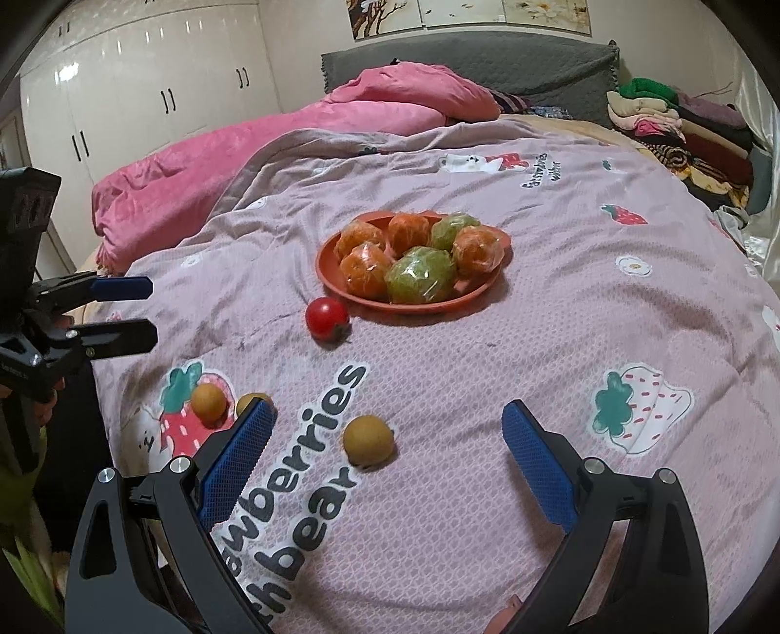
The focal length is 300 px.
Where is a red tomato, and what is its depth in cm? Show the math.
Position in the image: (326, 313)
Edges: (305, 319), (349, 319)
Size in pixels = 349 - 305 = 44 px
Real size ≈ 3.0 cm
Depth = focal length · real size / size in pixels = 300 · 3.0 / 44 = 20.5 cm
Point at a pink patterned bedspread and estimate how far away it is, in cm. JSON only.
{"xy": [152, 203], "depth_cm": 37.9}
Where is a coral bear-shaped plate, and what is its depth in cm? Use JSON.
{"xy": [469, 289], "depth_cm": 20.9}
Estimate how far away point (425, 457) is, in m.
0.13
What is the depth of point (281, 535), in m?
0.11
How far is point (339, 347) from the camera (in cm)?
19.8
